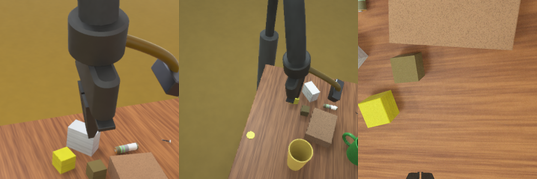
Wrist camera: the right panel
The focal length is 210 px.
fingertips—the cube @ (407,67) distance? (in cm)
12
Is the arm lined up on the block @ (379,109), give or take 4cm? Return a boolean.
false
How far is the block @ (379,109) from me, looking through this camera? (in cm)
23
